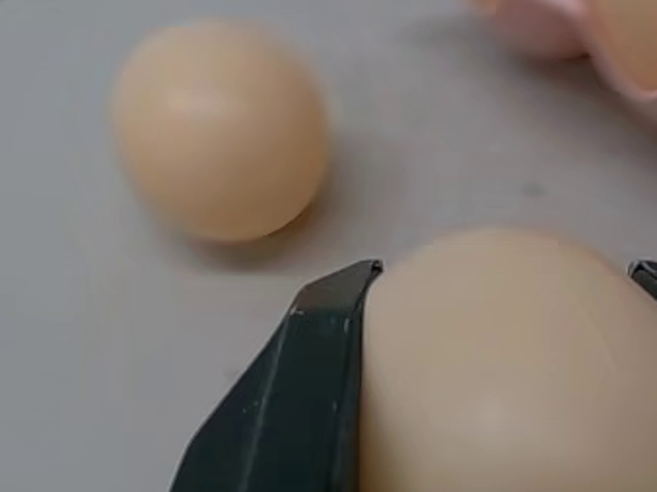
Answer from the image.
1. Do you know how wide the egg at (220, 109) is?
The egg at (220, 109): about 3.6 centimeters.
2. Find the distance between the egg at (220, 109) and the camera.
12.4 centimeters, roughly.
